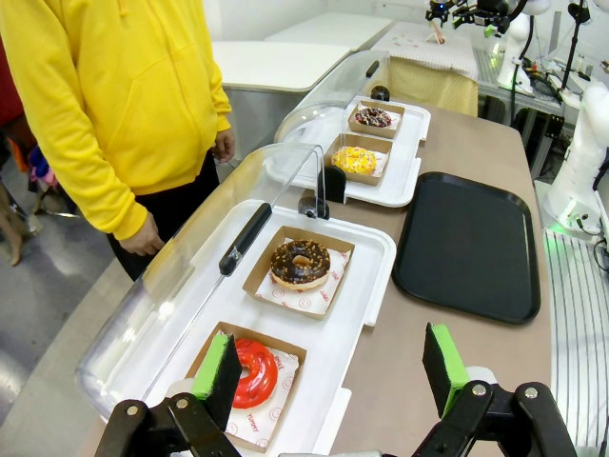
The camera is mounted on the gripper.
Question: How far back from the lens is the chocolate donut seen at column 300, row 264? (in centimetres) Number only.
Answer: 52.7

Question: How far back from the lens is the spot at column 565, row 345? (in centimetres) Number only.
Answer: 53.3

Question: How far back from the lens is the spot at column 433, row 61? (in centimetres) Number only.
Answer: 122.3

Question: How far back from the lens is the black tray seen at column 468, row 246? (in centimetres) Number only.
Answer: 57.8

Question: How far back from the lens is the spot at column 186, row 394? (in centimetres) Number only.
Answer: 9.7

